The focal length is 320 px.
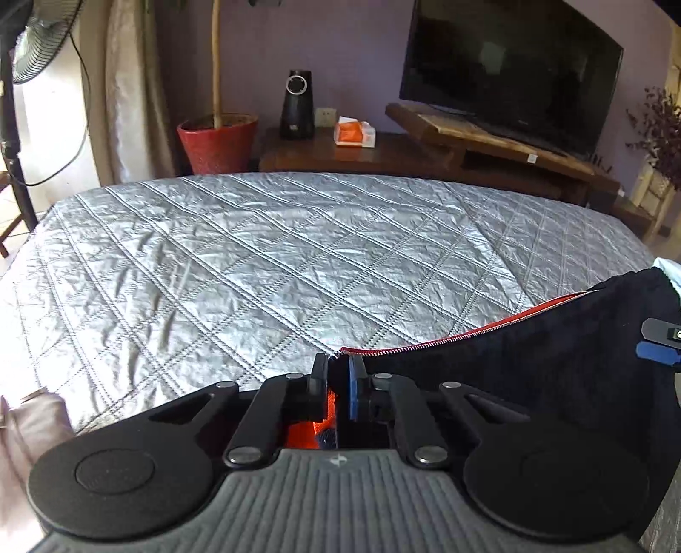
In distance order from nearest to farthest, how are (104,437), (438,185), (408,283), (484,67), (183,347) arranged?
(104,437), (183,347), (408,283), (438,185), (484,67)

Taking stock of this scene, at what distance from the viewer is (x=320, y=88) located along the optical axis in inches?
40.21

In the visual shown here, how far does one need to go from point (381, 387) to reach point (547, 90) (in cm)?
127.8

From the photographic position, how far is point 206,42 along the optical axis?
2.392ft

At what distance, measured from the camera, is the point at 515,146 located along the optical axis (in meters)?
0.826

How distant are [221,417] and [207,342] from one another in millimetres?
149

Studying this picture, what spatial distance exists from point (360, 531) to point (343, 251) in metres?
0.276

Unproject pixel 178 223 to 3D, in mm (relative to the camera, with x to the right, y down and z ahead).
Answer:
(-180, -67, 313)

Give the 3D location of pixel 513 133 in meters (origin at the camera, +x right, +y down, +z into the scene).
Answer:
(0.637, -0.551, 0.921)

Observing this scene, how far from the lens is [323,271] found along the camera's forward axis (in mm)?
281

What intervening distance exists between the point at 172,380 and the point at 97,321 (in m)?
0.098

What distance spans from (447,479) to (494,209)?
1.487 feet

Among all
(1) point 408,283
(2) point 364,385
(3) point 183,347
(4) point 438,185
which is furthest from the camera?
(4) point 438,185

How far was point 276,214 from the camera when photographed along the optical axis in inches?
13.26

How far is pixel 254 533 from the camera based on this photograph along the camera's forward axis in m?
0.037

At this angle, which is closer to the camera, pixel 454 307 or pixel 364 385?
pixel 364 385

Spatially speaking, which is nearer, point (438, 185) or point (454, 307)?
point (454, 307)

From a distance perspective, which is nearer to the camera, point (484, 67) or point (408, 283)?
point (408, 283)

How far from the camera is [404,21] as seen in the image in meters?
0.842

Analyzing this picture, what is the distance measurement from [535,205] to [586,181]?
0.833 m

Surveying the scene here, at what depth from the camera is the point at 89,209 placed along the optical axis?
0.331 metres

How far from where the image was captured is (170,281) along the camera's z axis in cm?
25.0

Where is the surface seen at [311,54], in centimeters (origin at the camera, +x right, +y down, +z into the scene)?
(-10.1, -84.7, 92.5)
